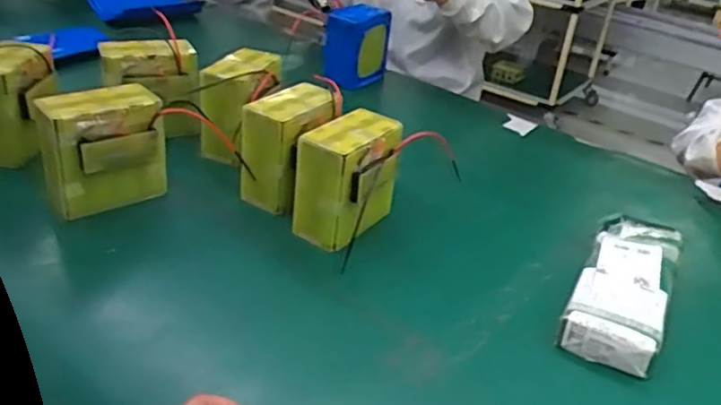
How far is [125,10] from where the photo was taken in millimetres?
1359

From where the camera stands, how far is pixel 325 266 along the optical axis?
821 millimetres

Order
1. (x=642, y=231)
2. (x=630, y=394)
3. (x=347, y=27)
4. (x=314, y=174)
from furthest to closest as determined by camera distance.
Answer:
1. (x=347, y=27)
2. (x=642, y=231)
3. (x=314, y=174)
4. (x=630, y=394)

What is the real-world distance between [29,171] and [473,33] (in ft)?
2.896

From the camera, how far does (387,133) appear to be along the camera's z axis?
847 mm

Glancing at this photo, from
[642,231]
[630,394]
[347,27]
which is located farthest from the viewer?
[347,27]

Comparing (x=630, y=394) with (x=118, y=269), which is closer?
(x=630, y=394)

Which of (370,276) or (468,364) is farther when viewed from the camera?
(370,276)

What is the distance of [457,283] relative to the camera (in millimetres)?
803

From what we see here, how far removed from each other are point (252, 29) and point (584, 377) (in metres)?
1.024

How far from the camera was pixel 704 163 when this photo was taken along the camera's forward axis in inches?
46.41

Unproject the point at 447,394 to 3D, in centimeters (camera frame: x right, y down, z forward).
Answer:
(9.1, 20.1, 68.1)

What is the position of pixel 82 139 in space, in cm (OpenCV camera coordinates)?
(-32.9, -7.5, 77.1)

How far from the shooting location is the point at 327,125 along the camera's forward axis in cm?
82.7

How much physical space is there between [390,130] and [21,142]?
510 millimetres

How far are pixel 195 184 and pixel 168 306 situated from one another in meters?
0.205

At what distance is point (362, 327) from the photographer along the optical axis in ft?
2.445

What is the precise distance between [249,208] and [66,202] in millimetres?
232

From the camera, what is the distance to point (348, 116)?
0.850m

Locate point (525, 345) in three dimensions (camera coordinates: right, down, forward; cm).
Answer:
(18.8, 16.3, 74.4)

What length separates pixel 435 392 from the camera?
68.1cm

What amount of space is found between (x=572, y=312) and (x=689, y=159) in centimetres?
63.1

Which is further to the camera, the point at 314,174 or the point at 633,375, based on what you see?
the point at 314,174
